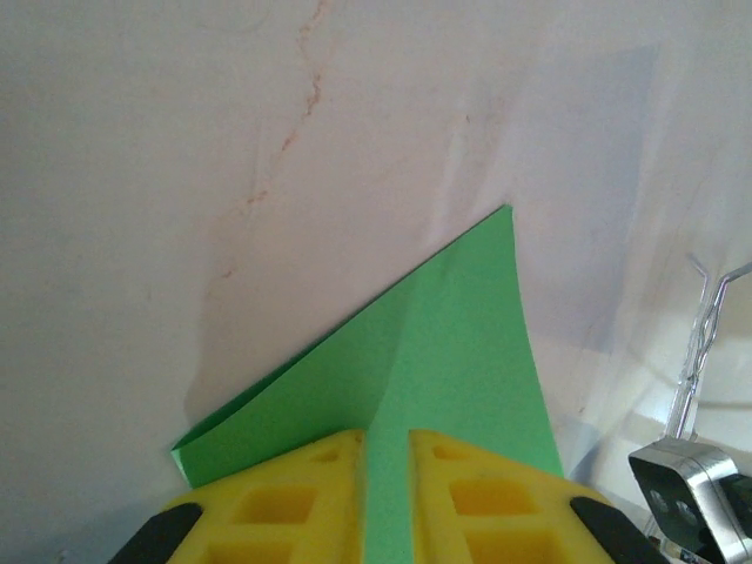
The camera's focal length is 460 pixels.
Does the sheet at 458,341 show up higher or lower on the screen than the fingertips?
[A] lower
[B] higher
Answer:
B
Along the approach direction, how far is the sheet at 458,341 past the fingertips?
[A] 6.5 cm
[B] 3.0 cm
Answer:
B
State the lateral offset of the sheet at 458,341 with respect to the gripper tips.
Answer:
1.9 cm to the right
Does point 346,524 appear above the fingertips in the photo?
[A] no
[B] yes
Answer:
A
